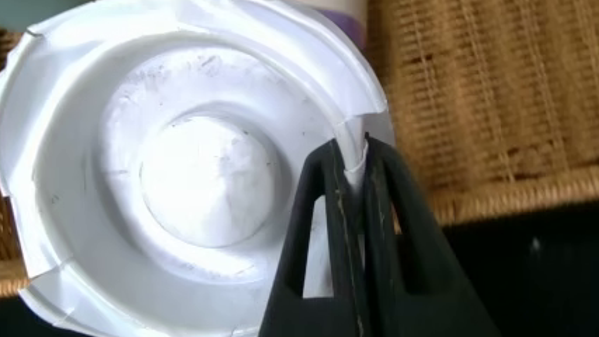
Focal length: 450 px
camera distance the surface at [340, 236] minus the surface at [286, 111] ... -3.0cm
